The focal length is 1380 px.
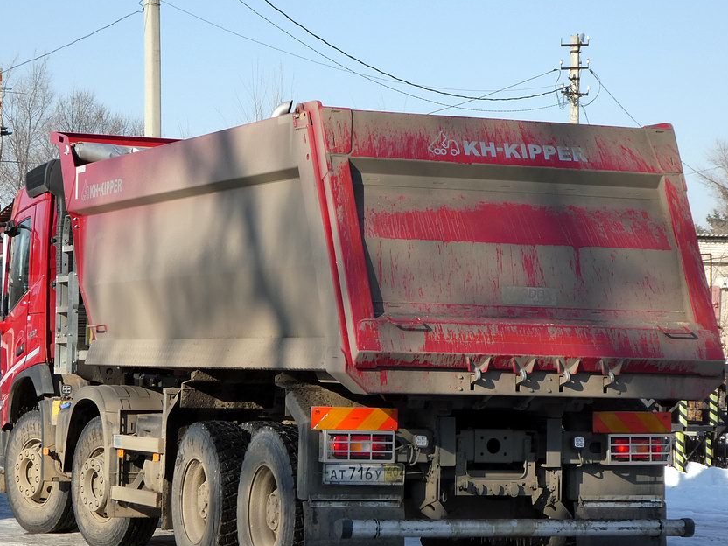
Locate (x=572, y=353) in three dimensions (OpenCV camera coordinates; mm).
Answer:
(1251, 486, 8281)

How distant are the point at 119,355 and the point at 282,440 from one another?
9.64 feet

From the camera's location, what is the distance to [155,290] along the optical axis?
10.5 metres

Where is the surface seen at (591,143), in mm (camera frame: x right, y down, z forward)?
(1478, -842, 8985)

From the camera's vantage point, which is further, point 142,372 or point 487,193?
point 142,372

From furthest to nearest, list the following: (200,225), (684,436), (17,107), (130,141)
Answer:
(17,107) > (684,436) > (130,141) > (200,225)

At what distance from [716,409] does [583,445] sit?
1560 cm

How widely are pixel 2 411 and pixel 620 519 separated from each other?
296 inches

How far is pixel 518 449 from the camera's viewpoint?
878cm

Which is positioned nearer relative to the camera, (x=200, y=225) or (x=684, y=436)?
(x=200, y=225)

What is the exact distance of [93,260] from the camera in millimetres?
11708

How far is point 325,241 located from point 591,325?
1.73 m

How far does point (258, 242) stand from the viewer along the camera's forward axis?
8964 mm

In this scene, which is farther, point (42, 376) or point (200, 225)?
point (42, 376)

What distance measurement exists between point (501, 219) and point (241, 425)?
2527 mm

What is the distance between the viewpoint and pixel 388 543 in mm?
8261

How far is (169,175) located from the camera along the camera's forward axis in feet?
33.4

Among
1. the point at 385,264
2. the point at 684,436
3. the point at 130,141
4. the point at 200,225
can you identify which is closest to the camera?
the point at 385,264

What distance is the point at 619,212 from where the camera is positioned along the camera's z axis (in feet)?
29.4

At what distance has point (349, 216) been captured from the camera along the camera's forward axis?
26.8 ft

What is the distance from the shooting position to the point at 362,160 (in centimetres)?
838

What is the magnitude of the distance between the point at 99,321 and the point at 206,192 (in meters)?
2.47

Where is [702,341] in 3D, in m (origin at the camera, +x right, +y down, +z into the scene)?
(2.11, 0.43, 8.63)
